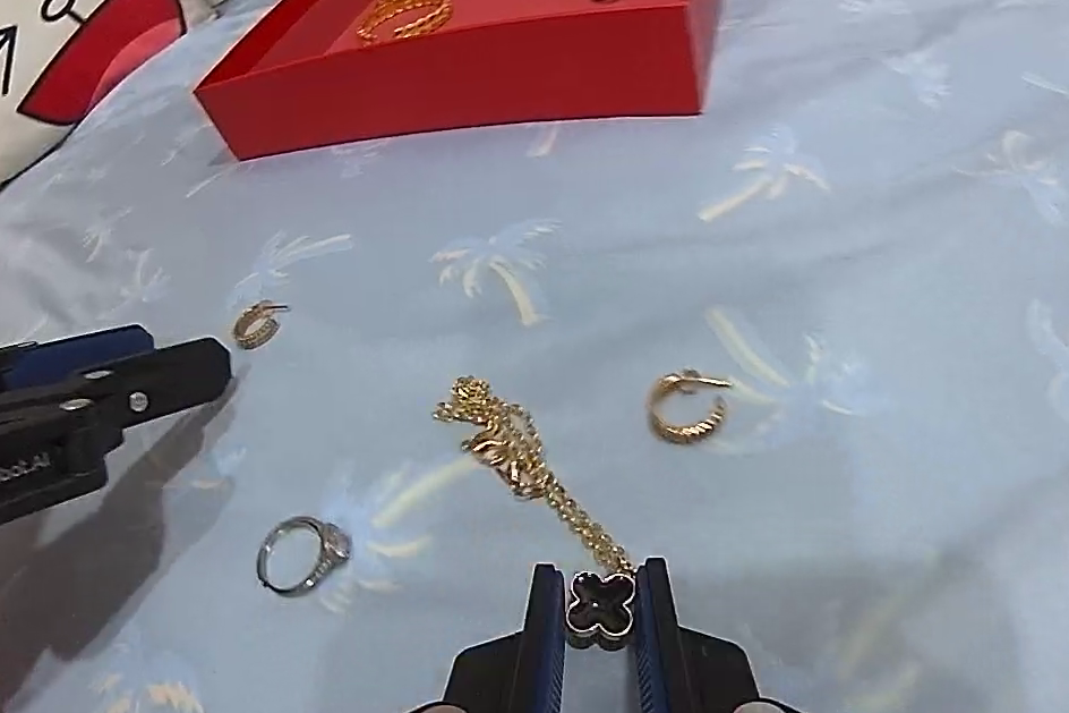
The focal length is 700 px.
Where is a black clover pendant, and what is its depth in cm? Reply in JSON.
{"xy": [600, 602], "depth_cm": 13.1}
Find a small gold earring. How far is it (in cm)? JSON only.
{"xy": [689, 382], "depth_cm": 16.7}
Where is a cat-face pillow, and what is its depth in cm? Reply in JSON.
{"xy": [53, 44], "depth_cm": 41.8}
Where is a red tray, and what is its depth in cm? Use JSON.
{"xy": [513, 54], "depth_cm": 24.1}
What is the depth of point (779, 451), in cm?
15.1
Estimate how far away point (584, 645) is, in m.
0.129
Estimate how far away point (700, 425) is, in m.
0.159
